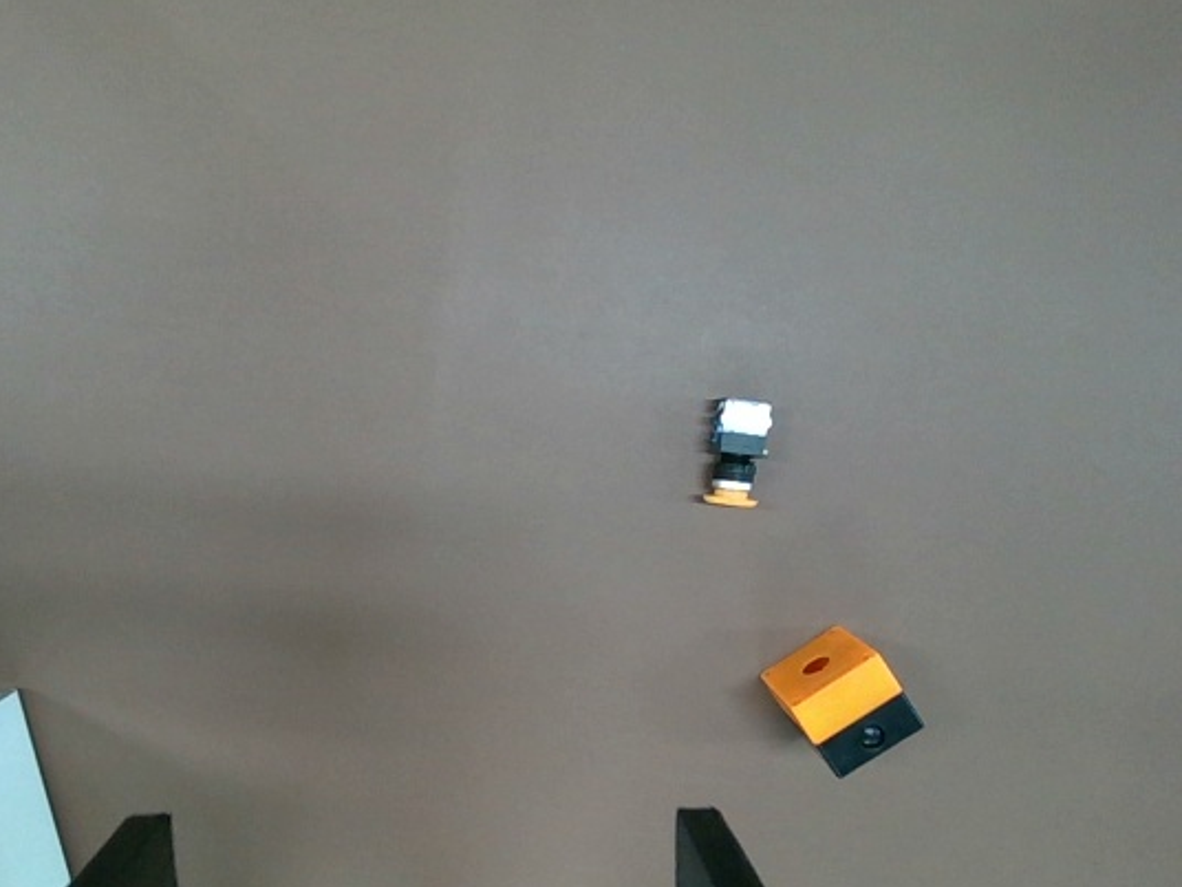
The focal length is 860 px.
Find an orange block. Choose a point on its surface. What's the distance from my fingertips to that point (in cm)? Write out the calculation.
Where the fingertips would meet: pixel (425, 826), depth: about 16.4 cm
Orange block: pixel (836, 678), depth: about 58.7 cm
Forward = object depth - fingertip depth = 58.7 - 16.4 = 42.3 cm
Right of the fingertips: about 25.6 cm
Down from the fingertips: about 5.3 cm
Straight-line distance = sqrt(forward^2 + right^2 + down^2) = sqrt(42.3^2 + 25.6^2 + 5.3^2) = 49.7 cm
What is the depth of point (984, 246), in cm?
61.1
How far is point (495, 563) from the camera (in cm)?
65.6
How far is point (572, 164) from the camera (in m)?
0.610
